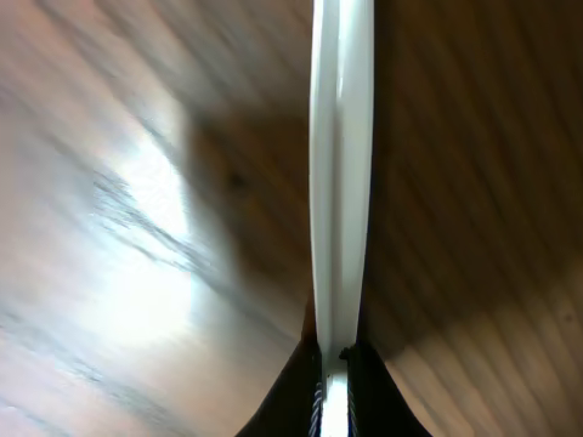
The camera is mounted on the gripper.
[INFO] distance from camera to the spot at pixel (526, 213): 79 mm
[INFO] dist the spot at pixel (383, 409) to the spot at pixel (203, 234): 47 mm
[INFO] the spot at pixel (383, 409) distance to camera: 59 mm
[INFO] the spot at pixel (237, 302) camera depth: 90 mm
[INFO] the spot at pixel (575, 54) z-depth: 65 mm
